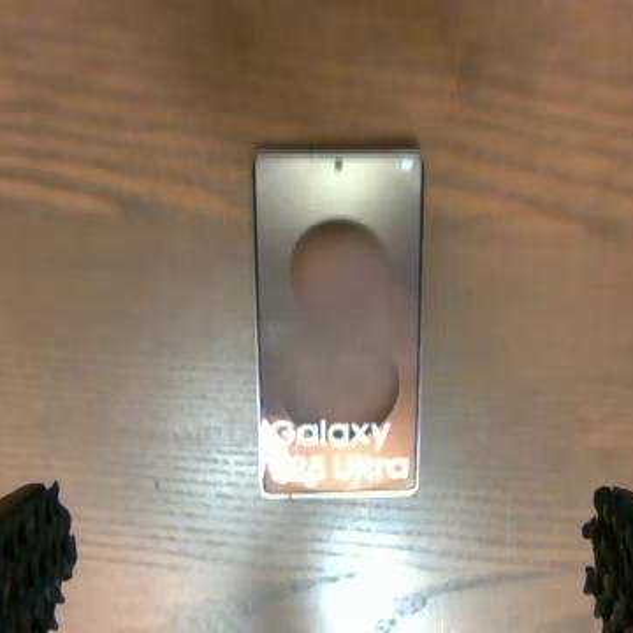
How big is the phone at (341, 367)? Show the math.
Real span ≈ 16.5 cm
Endpoints: (338, 151), (343, 494)
Span in pixels = √((343 − 338)² + (494 − 151)²) = 343 px
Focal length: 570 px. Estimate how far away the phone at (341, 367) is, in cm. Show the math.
Distance from the camera = focal length × real span / span in pixels = 570 × 16.5 / 343 = 27.4 cm
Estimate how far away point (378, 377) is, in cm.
27.7
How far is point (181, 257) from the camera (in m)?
0.265
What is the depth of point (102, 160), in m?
0.255
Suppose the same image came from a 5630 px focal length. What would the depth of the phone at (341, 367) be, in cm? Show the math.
Distance from the camera = focal length × real span / span in pixels = 5630 × 16.5 / 343 = 270.8 cm
